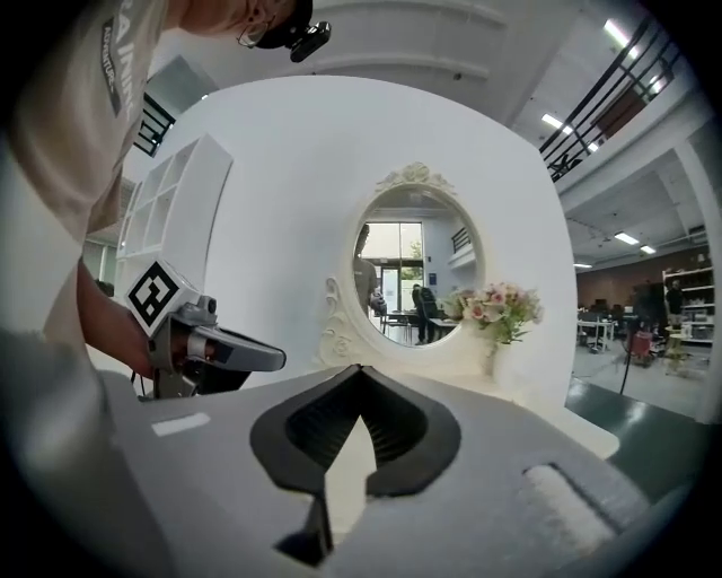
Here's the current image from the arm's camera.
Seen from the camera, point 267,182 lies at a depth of 69.1 centimetres.
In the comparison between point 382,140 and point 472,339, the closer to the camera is point 472,339.
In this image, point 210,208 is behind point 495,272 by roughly 19.6 centimetres.
